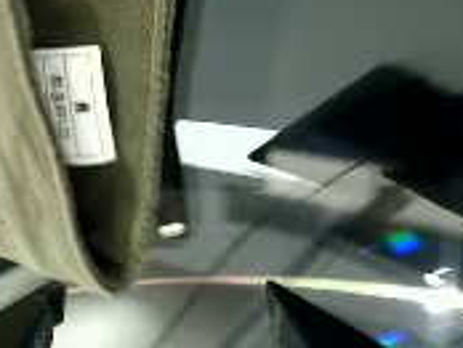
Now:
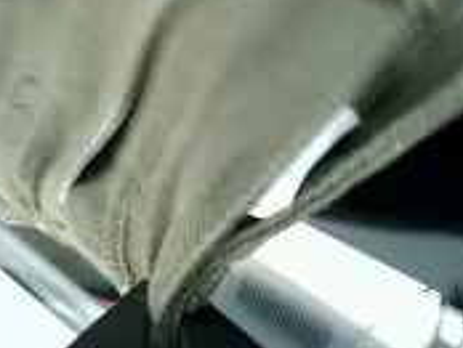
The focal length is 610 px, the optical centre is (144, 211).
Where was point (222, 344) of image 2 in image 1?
on the gripper
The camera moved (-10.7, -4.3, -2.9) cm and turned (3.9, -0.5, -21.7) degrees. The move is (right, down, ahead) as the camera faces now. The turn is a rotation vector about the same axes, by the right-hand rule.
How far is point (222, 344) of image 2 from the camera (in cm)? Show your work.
Same point in image 1: it moves with the camera, so can't triangulate
Depth by eye ~ 12.6 cm
